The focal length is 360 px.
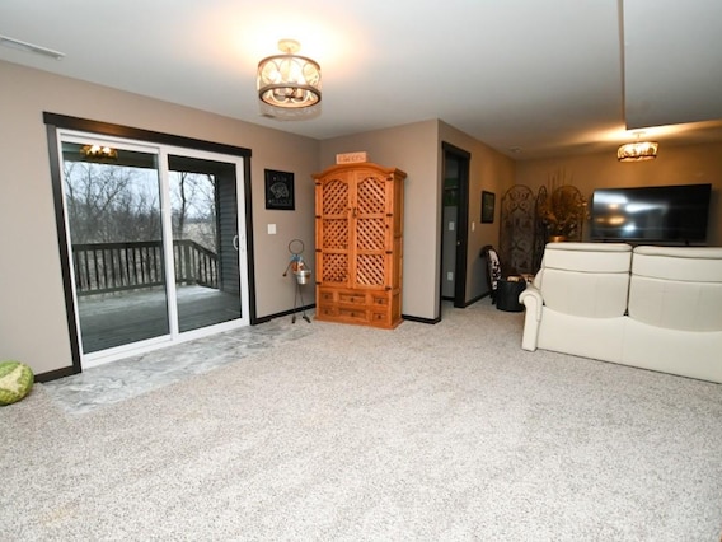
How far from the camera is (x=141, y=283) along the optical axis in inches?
173

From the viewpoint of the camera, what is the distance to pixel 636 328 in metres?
3.05

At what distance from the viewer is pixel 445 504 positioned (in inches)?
61.6

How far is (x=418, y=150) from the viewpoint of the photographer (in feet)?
13.7

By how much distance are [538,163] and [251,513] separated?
7162 mm

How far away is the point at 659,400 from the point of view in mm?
2528

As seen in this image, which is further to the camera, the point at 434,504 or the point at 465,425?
the point at 465,425

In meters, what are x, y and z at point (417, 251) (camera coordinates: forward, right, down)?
(4.34, 0.67, -0.24)

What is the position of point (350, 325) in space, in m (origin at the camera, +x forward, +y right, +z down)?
(4.27, -0.14, 0.65)

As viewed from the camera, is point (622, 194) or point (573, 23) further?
point (622, 194)

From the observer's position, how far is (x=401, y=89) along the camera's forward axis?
3.17 meters

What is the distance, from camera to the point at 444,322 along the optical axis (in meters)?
4.43

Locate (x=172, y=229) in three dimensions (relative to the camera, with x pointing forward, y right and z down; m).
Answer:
(3.47, -1.90, -0.42)

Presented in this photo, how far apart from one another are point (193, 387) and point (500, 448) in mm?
2110

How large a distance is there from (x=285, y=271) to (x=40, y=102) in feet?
9.21

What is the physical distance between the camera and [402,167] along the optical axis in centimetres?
432

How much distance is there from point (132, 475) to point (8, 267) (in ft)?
6.38

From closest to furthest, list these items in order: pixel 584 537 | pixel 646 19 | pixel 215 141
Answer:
pixel 584 537
pixel 646 19
pixel 215 141

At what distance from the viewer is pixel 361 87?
3088 millimetres

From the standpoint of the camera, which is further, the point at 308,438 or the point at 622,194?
the point at 622,194

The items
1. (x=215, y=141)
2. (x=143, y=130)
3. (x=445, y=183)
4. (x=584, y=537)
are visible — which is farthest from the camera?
(x=445, y=183)

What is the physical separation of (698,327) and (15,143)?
206 inches

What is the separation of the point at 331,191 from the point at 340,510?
3.46 m
